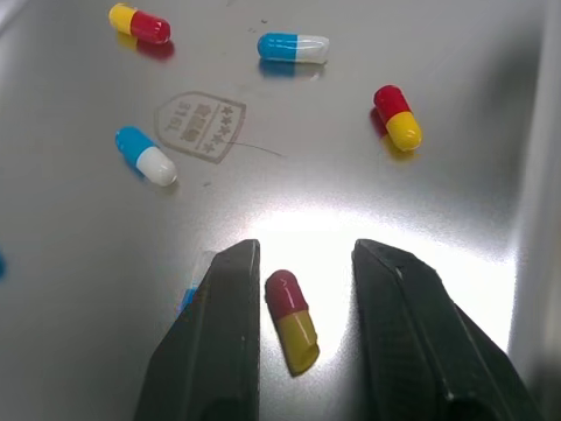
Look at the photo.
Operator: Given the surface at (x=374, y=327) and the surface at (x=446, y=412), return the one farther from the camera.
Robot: The surface at (x=374, y=327)
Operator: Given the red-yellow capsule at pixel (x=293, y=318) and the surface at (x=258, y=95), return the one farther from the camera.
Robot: The surface at (x=258, y=95)
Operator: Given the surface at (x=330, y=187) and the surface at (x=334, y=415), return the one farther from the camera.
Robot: The surface at (x=330, y=187)
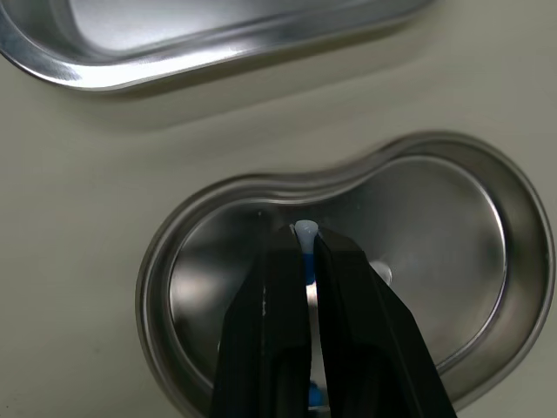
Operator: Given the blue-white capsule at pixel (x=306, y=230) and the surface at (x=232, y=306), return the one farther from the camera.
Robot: The blue-white capsule at pixel (x=306, y=230)
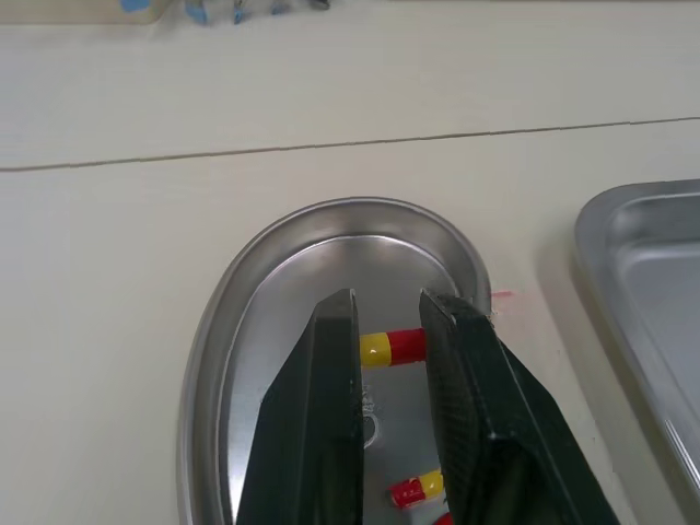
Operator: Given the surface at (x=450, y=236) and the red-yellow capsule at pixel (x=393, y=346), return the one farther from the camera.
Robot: The surface at (x=450, y=236)
